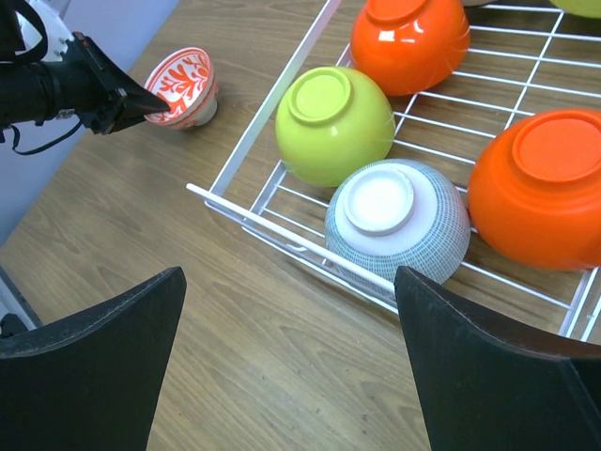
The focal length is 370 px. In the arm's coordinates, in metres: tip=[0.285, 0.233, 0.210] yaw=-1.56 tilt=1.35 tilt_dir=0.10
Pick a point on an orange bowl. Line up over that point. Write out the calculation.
Orange bowl: pixel (535, 182)
Spot straight below the gripper: (386, 344)
Error right in the image ≈ 0.116 m
Error up in the image ≈ 0.065 m
Image right, in the arm's axes = (cos(yaw), sin(yaw)) = (cos(-1.56), sin(-1.56)) = (0.011, -1.000)
Image up, in the arm's axes = (-sin(yaw), cos(yaw)) = (1.000, 0.011)
Move = error right × image right + error up × image up = 0.116 × (0.011, -1.000) + 0.065 × (1.000, 0.011) = (0.066, -0.115) m
Goal = tip + move = (0.285, 0.233) + (0.066, -0.115) = (0.351, 0.118) m
Distance to move = √(0.066² + (-0.115)²) = 0.133 m
Lined up before the move (within 0.02 m)? 0.133 ≥ 0.02, so no
